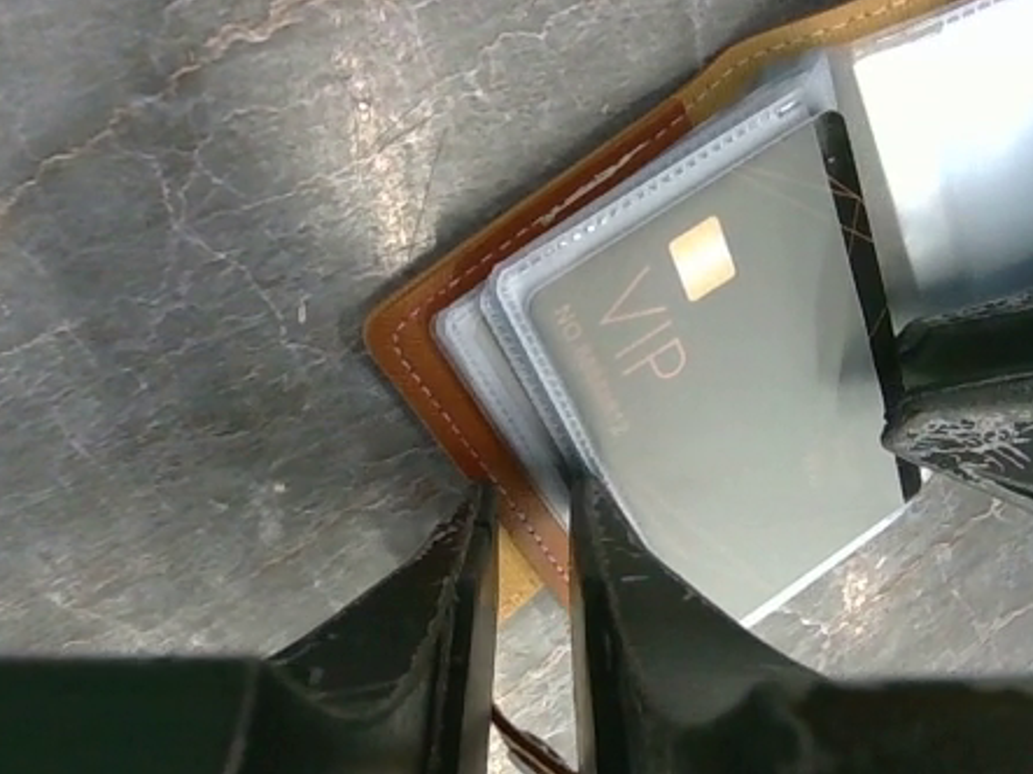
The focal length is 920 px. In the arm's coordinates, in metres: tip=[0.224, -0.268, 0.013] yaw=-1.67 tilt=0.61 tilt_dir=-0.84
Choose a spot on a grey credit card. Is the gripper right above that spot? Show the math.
Grey credit card: pixel (719, 348)
Where the gripper would land: (527, 501)
Gap right in the image ~ 0.030 m
Gap up in the image ~ 0.025 m
Image right, in the arm's axes = (cos(yaw), sin(yaw)) = (cos(-1.67), sin(-1.67)) = (-0.099, -0.995)
Image up, in the arm's axes = (-sin(yaw), cos(yaw)) = (0.995, -0.099)
Move = gap right * image right + gap up * image up = 0.030 * (-0.099, -0.995) + 0.025 * (0.995, -0.099) = (0.022, -0.032) m
Goal = tip + move = (0.224, -0.268) + (0.022, -0.032) = (0.246, -0.300) m
Distance to move = sqrt(0.022**2 + (-0.032)**2) = 0.039 m
Lined up (within 0.02 m)? 0.039 >= 0.02, so no
